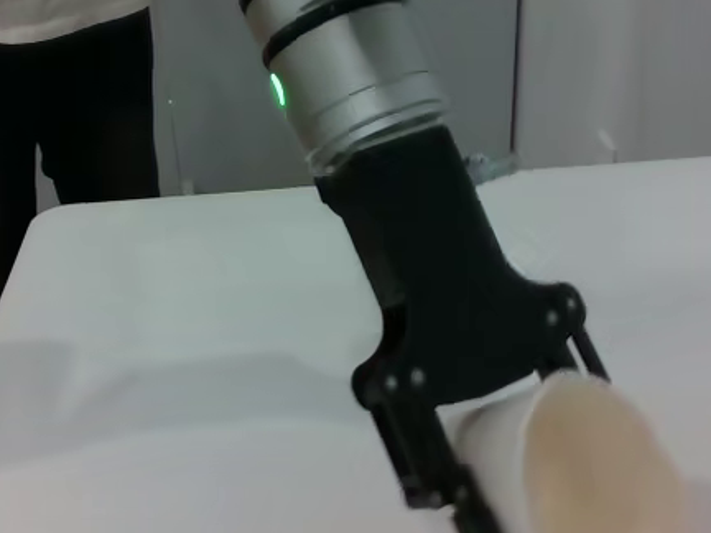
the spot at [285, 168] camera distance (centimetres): 180.0
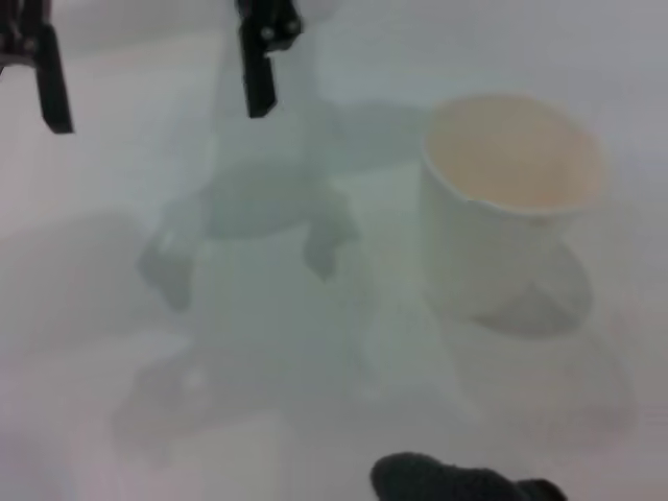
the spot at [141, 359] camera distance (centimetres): 27.8
